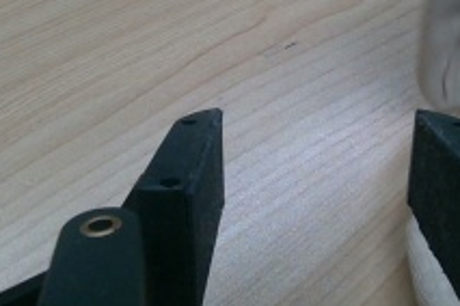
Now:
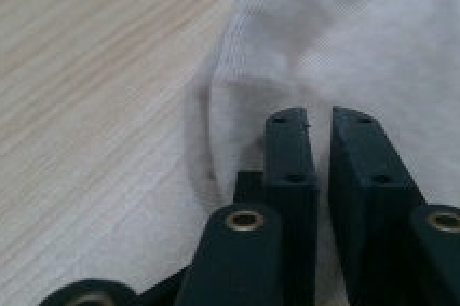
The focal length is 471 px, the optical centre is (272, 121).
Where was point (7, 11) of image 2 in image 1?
[231, 99]
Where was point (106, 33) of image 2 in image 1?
[322, 134]
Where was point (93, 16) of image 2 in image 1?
[308, 116]
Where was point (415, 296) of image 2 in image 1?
on the gripper
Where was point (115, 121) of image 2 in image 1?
[341, 214]
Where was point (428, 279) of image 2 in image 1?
on the gripper
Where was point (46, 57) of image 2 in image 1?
[271, 146]
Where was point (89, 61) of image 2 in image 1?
[310, 156]
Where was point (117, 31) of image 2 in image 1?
[331, 133]
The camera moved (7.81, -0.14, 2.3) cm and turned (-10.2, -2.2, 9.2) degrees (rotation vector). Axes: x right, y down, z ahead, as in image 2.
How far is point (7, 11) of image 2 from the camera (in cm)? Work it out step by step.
Match in image 1: (231, 99)
Lens distortion: small
Corrected for the turn = (231, 99) rotated by (10.2, 2.2, -9.2) degrees = (239, 20)
Disparity in x = 239 - 7 = 232 px
Pixels from centre = 239 - 272 = -33 px
Depth = (focal length * move right - pixels from centre * move ahead) / disparity = (471 * 7.81 - (-33) * 2.3) / 232 = (3678.51 - (-75.9)) / 232 = 3754.41 / 232 = 16.2 cm
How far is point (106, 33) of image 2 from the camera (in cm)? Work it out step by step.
Match in image 1: (322, 134)
Lens distortion: small
Corrected for the turn = (322, 134) rotated by (10.2, 2.2, -9.2) degrees = (336, 40)
Disparity in x = 336 - 106 = 230 px
Pixels from centre = 336 - 272 = 64 px
Depth = (focal length * move right - pixels from centre * move ahead) / disparity = (471 * 7.81 - 64 * 2.3) / 230 = (3678.51 - 147.2) / 230 = 3531.31 / 230 = 15.4 cm
